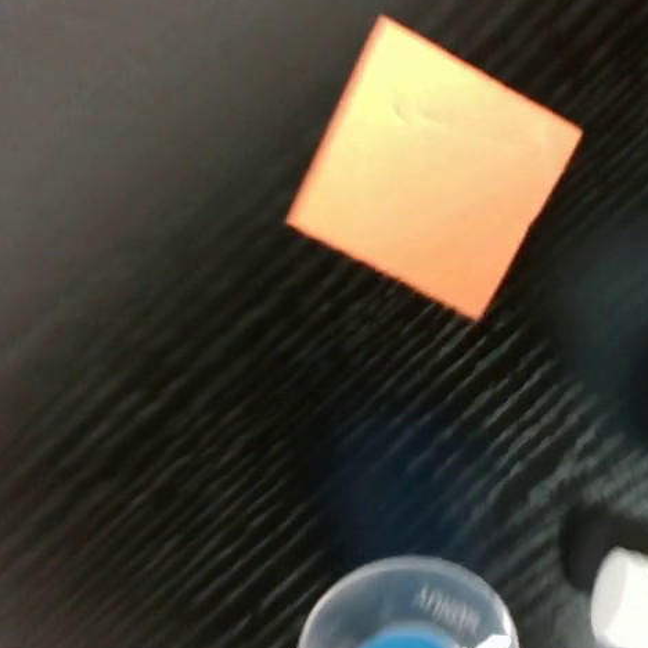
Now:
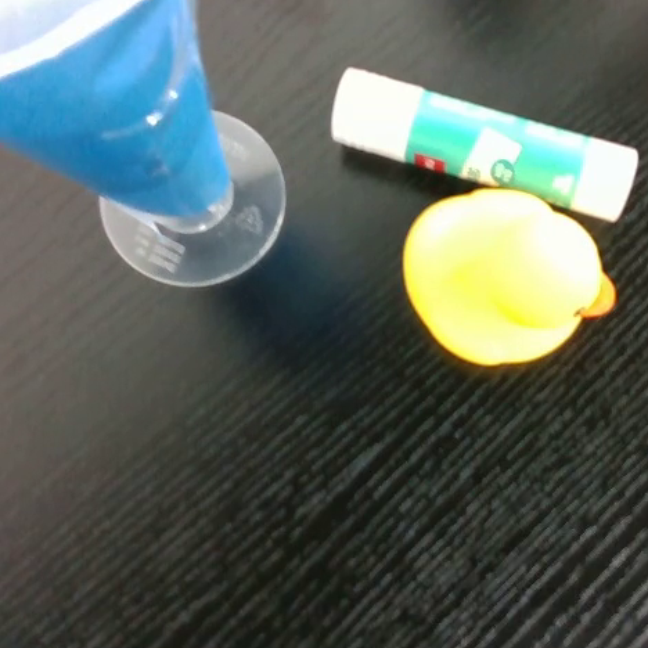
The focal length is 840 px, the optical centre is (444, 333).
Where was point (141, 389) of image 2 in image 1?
out of view
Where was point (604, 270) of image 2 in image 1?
out of view
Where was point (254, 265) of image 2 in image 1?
out of view
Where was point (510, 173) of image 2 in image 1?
out of view
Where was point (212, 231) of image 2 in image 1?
out of view
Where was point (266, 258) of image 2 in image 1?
out of view
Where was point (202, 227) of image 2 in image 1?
out of view
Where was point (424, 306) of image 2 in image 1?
out of view
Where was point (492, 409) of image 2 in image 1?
out of view
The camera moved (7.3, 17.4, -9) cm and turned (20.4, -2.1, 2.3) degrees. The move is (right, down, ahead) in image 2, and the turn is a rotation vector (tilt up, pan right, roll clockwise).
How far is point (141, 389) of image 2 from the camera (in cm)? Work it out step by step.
Match in image 1: out of view, so can't triangulate
Estimated depth ≈ 23.2 cm
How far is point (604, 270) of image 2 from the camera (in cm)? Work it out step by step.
Match in image 1: out of view, so can't triangulate
Estimated depth ≈ 24.1 cm
